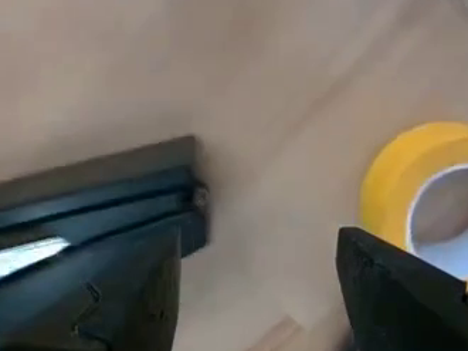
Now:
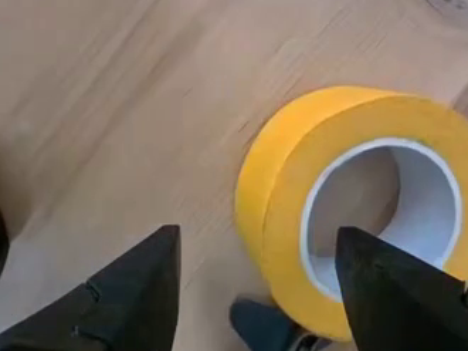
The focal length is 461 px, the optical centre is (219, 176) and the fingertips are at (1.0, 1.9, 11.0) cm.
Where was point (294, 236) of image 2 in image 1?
[402, 225]
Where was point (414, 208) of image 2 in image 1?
out of view
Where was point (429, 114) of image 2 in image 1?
out of view
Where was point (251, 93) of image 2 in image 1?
[380, 120]
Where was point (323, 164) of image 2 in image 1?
[426, 176]
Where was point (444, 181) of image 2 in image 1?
out of view
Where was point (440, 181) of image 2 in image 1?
out of view
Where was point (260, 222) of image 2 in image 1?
[378, 211]
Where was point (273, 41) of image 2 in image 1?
[394, 91]
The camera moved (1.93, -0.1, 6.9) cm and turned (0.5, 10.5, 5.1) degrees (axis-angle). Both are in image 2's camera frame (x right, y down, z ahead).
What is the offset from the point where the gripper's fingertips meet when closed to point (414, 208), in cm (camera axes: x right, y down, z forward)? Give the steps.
Match in image 1: out of view, so can't triangulate
Estimated depth ≈ 13.5 cm
Right of the camera = (x − centre x) × depth ÷ focal length = (414 − 219) × 13.5 ÷ 461 = 5.7 cm
Down from the camera = (y − centre y) × depth ÷ focal length = (208 − 176) × 13.5 ÷ 461 = 0.9 cm
From the fingertips = (right, down, depth) − fingertips = (5.7, 0.9, 13.5) − (1.0, 1.9, 11.0) = (4.7, -1.0, 2.5) cm
Between the fingers? no
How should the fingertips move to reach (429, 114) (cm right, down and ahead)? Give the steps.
Match in image 1: out of view, so can't triangulate
Estimated depth ≈ 11.0 cm
Right of the camera = (x − centre x) × depth ÷ focal length = (429 − 219) × 11.0 ÷ 461 = 5.0 cm
Down from the camera = (y − centre y) × depth ÷ focal length = (114 − 176) × 11.0 ÷ 461 = -1.5 cm
From the fingertips = (right, down, depth) − fingertips = (5.0, -1.5, 11.0) − (1.0, 1.9, 11.0) = (4.0, -3.4, 0.0) cm
Between the fingers? no
